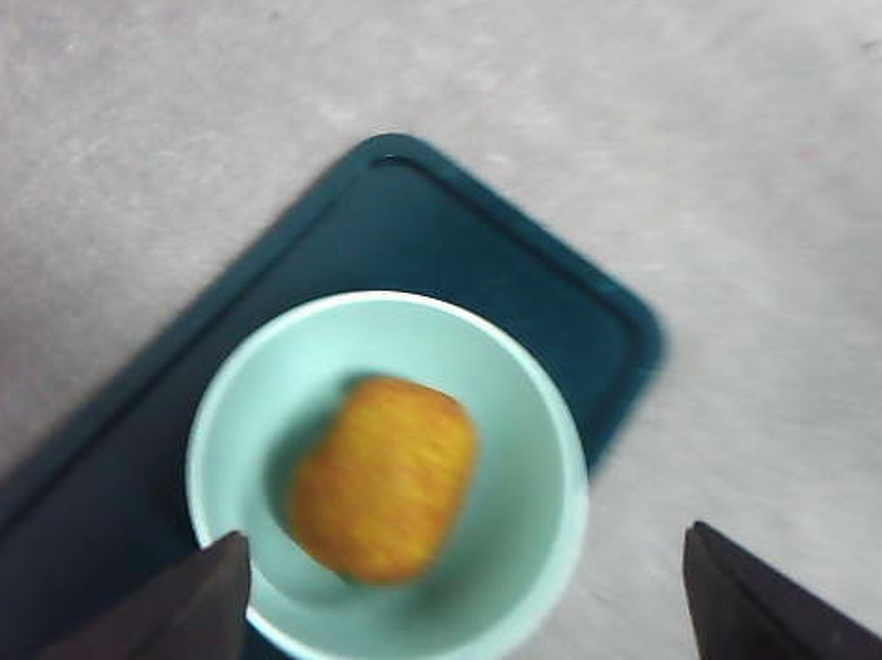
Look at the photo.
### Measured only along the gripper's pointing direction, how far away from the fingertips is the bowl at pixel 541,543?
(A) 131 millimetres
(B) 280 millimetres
(A) 131 millimetres

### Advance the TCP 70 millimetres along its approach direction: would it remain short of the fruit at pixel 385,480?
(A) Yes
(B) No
(A) Yes

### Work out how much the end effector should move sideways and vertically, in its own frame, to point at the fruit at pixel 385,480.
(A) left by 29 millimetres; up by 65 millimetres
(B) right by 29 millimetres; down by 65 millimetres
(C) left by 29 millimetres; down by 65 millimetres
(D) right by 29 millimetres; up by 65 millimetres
(C) left by 29 millimetres; down by 65 millimetres

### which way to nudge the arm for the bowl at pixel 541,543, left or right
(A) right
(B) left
(A) right

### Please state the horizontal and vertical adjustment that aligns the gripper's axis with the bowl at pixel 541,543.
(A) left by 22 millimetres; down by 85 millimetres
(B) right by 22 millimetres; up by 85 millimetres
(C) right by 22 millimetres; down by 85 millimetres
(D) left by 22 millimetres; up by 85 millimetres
(C) right by 22 millimetres; down by 85 millimetres

